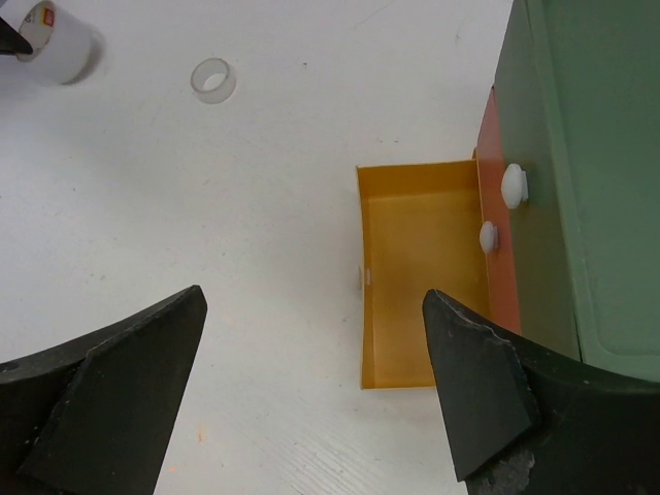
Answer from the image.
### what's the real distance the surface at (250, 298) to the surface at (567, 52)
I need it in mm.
The surface at (250, 298) and the surface at (567, 52) sit about 316 millimeters from each other.

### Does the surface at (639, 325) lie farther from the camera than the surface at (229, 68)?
no

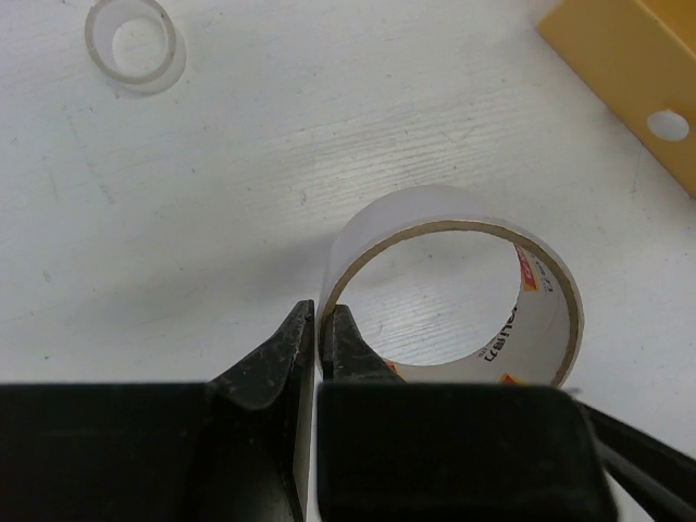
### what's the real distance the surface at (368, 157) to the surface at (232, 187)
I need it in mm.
The surface at (368, 157) and the surface at (232, 187) sit about 87 millimeters from each other.

